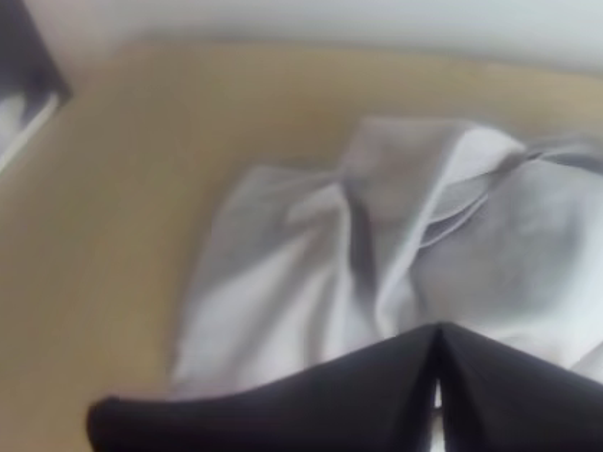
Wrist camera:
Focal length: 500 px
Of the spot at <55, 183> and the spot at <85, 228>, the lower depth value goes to the spot at <85, 228>.
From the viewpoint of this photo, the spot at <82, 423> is 31 centimeters away.
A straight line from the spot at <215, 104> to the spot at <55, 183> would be 23 centimeters long.
